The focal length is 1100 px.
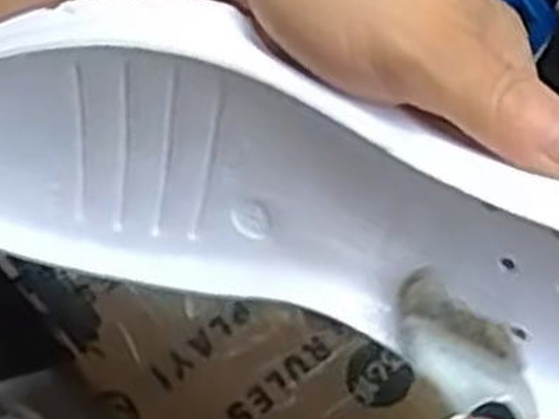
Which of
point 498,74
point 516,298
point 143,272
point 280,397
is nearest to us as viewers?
point 498,74

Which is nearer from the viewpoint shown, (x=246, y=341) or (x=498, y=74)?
(x=498, y=74)

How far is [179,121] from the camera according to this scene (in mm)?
359

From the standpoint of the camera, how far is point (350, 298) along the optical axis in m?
0.352

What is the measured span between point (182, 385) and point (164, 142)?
22.1cm

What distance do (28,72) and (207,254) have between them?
0.083 m

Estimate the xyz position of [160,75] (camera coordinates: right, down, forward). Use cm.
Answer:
(-3.8, -4.2, 35.0)

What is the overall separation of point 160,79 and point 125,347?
0.793 feet

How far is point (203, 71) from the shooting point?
1.132ft

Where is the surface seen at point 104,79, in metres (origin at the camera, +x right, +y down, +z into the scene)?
(-0.055, -0.041, 0.352)

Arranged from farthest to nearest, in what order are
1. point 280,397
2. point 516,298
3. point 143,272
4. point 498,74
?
1. point 280,397
2. point 143,272
3. point 516,298
4. point 498,74

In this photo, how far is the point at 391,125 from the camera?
314 mm

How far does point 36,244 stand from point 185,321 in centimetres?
19.6

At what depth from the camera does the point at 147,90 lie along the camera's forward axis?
0.354 meters

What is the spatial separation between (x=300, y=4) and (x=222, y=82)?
0.149ft

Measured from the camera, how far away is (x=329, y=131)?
342mm

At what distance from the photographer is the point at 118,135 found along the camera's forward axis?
0.367 meters

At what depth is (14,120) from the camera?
0.361 m

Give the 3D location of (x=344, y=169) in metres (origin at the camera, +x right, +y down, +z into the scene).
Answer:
(0.020, -0.012, 0.346)

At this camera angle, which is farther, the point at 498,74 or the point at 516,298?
the point at 516,298

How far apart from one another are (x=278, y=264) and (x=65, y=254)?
7.2 centimetres

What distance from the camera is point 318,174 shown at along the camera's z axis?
0.352 meters

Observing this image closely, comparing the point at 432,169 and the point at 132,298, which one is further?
the point at 132,298
